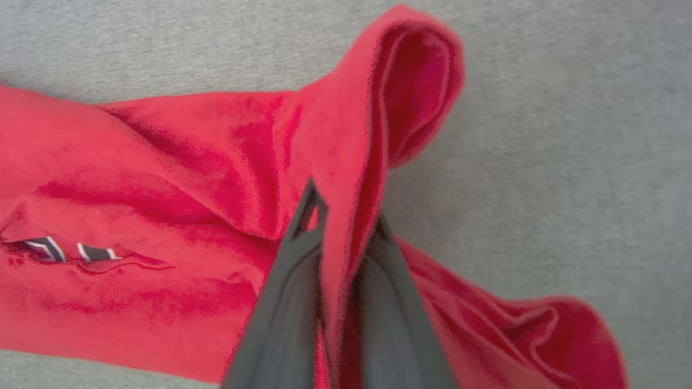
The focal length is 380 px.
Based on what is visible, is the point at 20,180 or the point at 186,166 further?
the point at 20,180

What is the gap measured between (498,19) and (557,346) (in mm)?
124

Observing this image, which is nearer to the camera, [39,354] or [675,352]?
[675,352]

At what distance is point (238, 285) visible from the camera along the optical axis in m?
0.170

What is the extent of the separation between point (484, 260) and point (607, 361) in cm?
5.2

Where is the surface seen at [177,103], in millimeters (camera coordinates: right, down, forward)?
(-80, -43, 172)

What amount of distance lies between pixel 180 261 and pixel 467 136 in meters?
0.136

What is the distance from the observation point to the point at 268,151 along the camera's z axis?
0.529 feet

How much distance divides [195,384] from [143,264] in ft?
0.213

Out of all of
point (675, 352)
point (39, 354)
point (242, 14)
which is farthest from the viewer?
point (39, 354)

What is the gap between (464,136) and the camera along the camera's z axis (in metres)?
0.151

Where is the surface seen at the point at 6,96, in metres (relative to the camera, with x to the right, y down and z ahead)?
(-0.188, -0.054, 0.191)

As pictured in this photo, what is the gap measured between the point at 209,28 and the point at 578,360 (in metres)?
0.204

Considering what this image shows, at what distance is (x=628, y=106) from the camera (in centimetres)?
13.8

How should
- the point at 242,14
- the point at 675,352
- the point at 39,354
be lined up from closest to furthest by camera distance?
the point at 675,352 < the point at 242,14 < the point at 39,354

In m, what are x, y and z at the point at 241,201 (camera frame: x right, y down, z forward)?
(-0.045, 0.003, 0.161)

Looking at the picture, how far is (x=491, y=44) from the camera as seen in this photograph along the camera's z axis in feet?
0.482

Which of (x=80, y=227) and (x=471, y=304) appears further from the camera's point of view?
(x=80, y=227)

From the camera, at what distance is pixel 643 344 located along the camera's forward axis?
142 millimetres

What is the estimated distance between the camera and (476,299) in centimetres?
14.5

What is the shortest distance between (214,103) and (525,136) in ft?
0.436

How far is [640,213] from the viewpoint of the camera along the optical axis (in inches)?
5.48

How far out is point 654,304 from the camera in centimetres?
14.0
